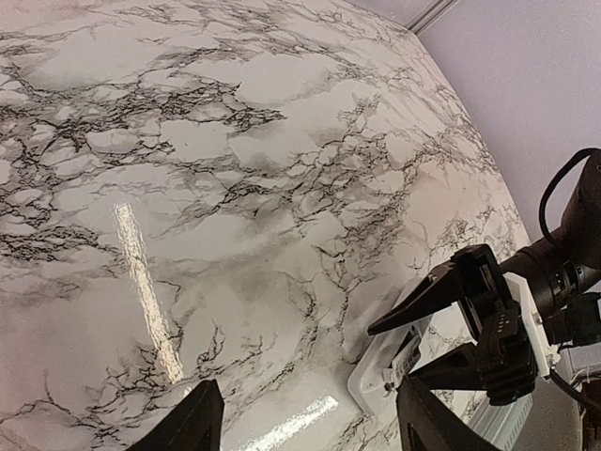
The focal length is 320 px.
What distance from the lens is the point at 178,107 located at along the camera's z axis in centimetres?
23.6

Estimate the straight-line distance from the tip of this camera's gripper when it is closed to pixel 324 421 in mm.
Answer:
144

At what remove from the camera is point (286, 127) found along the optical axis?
293 mm

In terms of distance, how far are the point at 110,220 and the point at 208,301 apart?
3.30 inches

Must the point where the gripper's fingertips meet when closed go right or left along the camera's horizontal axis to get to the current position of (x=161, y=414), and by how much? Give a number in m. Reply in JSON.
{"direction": "left", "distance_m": 0.087}

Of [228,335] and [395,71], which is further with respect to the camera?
[395,71]

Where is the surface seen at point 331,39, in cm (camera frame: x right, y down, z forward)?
(3.8, -28.9, 41.8)

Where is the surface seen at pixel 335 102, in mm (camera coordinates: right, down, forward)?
(35, -153, 354)

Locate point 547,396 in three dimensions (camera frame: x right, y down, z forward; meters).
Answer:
(0.460, 0.313, 0.429)

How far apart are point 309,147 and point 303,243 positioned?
102 mm

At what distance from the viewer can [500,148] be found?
646mm

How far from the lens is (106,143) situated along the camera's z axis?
0.630 feet

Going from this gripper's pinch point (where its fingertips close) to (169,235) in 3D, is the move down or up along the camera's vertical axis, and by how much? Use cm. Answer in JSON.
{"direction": "up", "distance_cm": 5.1}

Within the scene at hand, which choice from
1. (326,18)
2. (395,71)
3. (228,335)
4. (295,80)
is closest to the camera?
(228,335)

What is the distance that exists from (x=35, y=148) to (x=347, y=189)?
274 mm

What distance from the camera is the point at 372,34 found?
1.700 feet

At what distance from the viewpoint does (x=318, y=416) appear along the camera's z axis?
0.676 ft

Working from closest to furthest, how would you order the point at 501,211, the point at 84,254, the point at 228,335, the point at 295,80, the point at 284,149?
1. the point at 84,254
2. the point at 228,335
3. the point at 284,149
4. the point at 295,80
5. the point at 501,211

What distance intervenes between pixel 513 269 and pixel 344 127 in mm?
234

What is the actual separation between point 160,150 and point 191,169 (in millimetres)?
28

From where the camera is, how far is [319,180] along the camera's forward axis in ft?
0.95

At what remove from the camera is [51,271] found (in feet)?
0.48

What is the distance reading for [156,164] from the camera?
0.21 metres

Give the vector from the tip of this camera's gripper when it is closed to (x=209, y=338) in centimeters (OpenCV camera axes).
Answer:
(-6.3, 1.5, 9.6)

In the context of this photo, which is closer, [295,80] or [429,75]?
[295,80]

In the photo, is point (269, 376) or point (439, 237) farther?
point (439, 237)

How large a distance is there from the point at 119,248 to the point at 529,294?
241 mm
